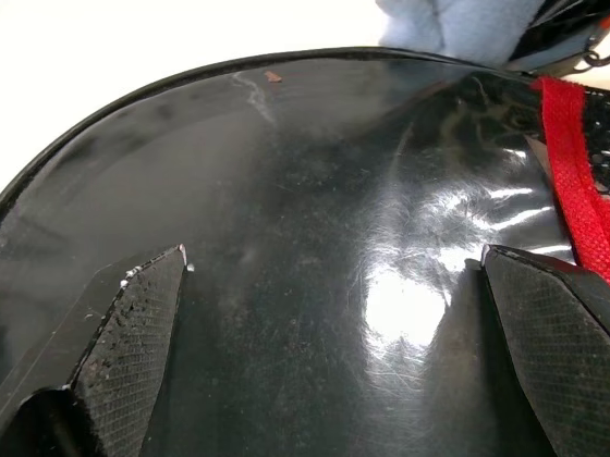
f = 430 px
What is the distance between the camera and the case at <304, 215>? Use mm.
118 millimetres from the camera.
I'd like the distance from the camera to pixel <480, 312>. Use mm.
Close to 101 millimetres.
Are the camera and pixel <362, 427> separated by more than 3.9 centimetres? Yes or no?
yes
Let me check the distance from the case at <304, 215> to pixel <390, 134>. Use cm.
Roughly 4.0 centimetres in a straight line.
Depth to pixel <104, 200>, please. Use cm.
12.4 centimetres from the camera.
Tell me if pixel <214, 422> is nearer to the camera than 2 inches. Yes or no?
no
